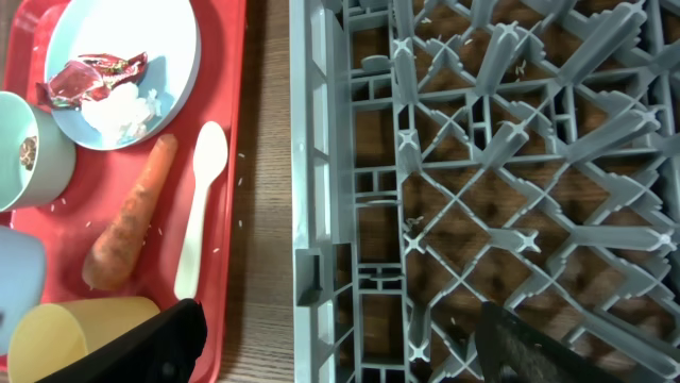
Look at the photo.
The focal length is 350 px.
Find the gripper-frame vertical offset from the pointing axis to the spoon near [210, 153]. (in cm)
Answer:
2.6 cm down
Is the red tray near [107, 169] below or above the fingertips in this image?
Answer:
Above
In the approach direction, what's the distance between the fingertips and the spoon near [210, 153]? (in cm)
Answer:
~21.9 cm
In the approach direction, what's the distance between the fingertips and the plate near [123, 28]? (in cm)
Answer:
~31.3 cm
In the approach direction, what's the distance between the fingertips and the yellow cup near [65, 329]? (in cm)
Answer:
~11.1 cm
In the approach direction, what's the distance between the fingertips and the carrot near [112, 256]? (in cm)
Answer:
~17.1 cm
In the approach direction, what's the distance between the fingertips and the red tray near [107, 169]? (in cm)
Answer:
~24.9 cm
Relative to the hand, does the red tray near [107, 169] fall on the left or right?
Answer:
Left
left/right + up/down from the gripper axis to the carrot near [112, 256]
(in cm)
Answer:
19.4 cm left / 10.3 cm down
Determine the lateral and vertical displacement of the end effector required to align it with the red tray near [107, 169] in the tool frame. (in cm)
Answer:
23.2 cm left / 5.3 cm down
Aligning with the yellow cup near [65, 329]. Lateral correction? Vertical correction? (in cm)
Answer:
19.9 cm left / 12.4 cm down
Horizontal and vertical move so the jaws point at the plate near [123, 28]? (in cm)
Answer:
22.0 cm left / 7.7 cm up
